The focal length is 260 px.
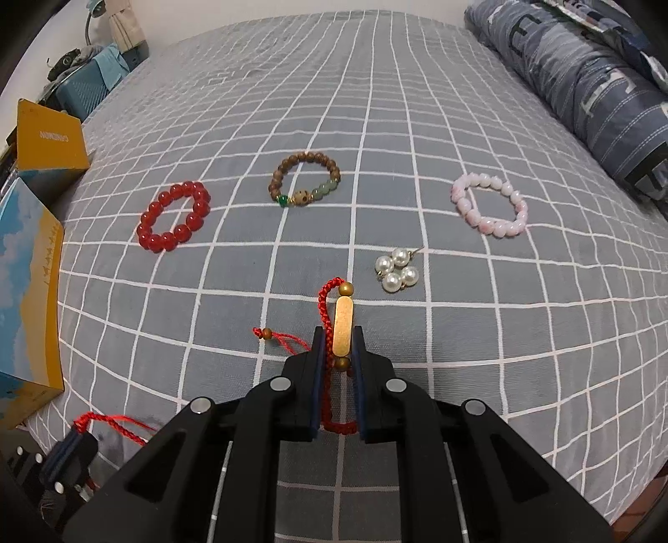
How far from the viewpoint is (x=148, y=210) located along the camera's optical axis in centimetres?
19.1

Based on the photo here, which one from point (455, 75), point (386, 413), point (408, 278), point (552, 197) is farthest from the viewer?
point (455, 75)

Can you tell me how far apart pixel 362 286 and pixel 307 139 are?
16.6cm

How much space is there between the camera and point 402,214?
0.179 meters

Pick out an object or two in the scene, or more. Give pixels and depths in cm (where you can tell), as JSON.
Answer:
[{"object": "yellow box", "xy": [50, 142]}, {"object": "gold bar", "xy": [343, 326], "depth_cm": 11.7}, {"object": "folded blue quilt", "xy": [585, 84]}, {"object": "red bead bracelet", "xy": [175, 216]}]

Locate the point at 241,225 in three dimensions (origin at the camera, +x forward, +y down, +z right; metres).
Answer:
(0.177, -0.034, -0.072)

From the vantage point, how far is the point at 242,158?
0.220 m

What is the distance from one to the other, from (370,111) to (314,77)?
177mm

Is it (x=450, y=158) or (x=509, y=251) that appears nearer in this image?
(x=509, y=251)

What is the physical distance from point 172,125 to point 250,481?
1.438ft

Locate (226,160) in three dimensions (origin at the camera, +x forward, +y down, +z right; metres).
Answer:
(0.220, -0.111, -0.113)

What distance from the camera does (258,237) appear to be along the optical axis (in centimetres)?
17.1

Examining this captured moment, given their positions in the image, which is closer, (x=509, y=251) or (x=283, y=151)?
(x=509, y=251)

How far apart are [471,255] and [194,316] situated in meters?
0.190

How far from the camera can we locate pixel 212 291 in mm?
153

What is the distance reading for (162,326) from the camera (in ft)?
0.464

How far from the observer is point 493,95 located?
343mm

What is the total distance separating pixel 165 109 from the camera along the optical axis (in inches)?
13.19
